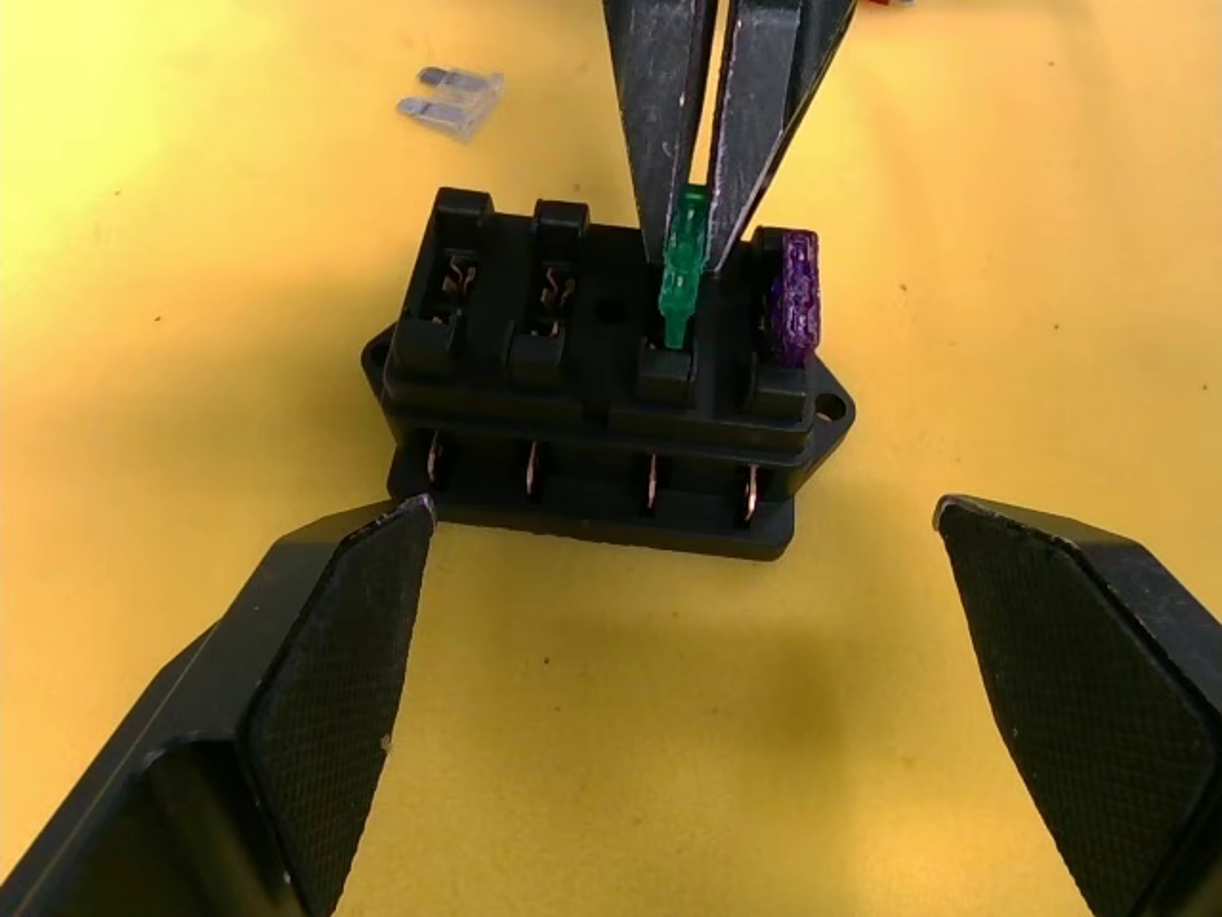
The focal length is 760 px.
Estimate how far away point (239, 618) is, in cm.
6.7
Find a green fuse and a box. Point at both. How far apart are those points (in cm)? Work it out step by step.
Green fuse: at (678, 268), depth ≈ 10.1 cm
Box: at (611, 381), depth ≈ 10.6 cm
Offset across the image ≈ 1.7 cm
Depth offset = 10.6 - 10.1 = 0.5 cm
Distance = √(offset across the image² + depth offset²) = √(1.7² + 0.5²) = 1.8 cm
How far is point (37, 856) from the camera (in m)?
0.051
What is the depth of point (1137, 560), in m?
0.073
